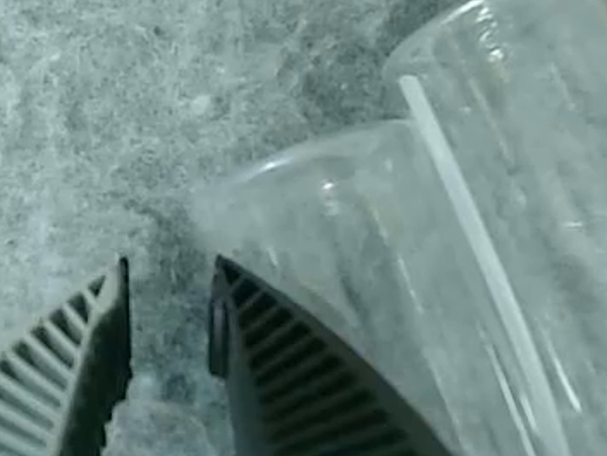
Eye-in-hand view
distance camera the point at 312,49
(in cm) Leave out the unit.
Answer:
18.3
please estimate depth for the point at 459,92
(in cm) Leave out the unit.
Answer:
17.9
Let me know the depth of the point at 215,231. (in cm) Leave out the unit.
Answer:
17.0
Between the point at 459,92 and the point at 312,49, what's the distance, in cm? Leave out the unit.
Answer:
3.5
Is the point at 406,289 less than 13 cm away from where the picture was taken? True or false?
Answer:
False
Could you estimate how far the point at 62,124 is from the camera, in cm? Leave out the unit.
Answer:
17.2
